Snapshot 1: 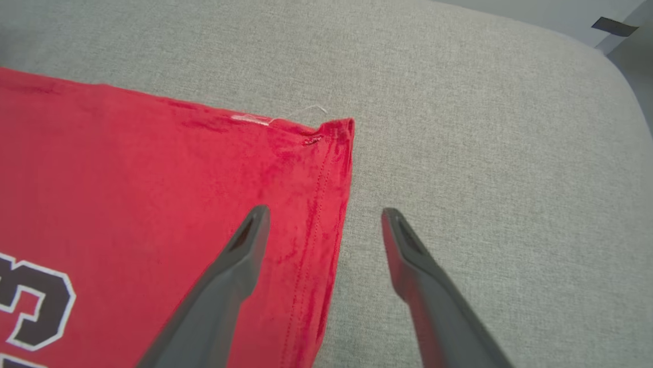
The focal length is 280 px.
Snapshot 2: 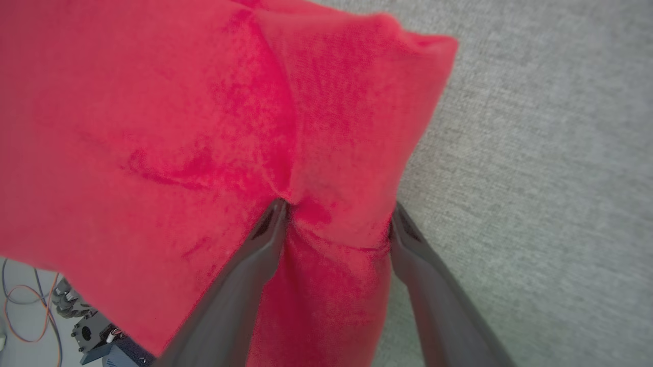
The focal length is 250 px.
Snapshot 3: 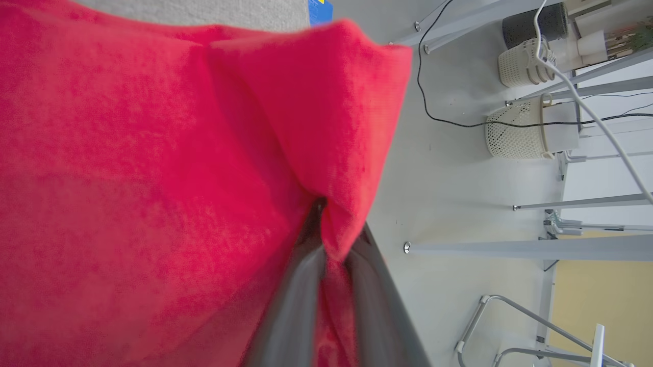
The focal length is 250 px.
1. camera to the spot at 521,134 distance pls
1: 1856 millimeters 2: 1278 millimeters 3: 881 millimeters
2
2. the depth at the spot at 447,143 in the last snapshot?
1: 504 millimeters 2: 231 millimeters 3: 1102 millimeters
3
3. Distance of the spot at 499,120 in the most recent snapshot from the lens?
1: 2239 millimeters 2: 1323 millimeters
2
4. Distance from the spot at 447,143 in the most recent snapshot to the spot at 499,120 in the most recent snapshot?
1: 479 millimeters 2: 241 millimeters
1
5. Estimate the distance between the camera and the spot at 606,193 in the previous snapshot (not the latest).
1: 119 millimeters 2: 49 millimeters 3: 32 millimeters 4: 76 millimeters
4
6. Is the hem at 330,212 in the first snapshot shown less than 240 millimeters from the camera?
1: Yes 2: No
1
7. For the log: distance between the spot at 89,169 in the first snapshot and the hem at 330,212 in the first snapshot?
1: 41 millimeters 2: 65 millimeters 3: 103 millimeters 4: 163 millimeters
4
